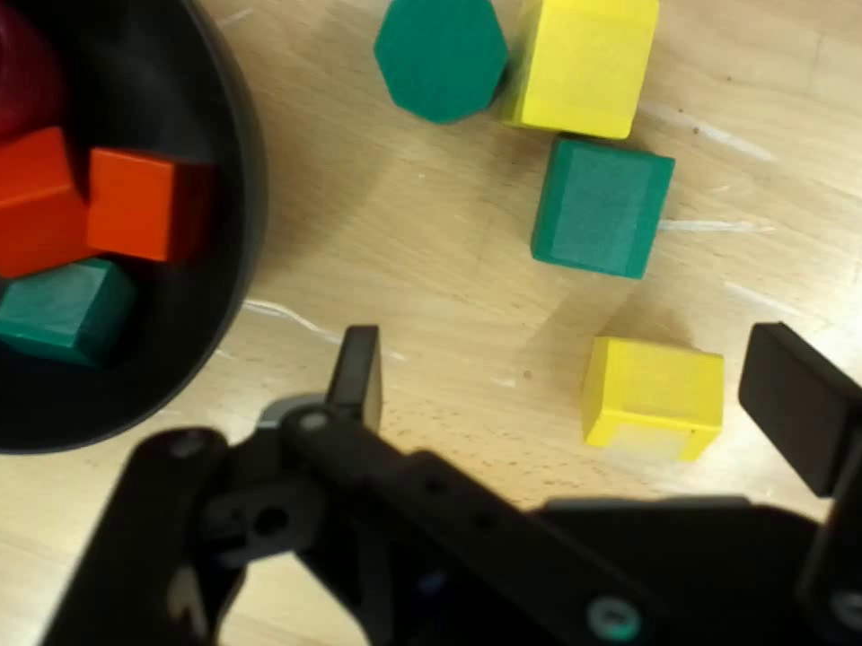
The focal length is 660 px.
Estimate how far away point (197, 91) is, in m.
0.230
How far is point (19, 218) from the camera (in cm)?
20.7
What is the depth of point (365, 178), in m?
0.242
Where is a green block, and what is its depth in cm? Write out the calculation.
Position in the image: (64, 309)
Edges: (38, 356), (86, 260)
Size in pixels = sqrt((86 - 38)^2 + (356 - 260)^2) = 107 px
Real size: about 3.7 cm
Distance from the camera = focal length * real size / size in pixels = 660 * 3.7 / 107 = 22.8 cm
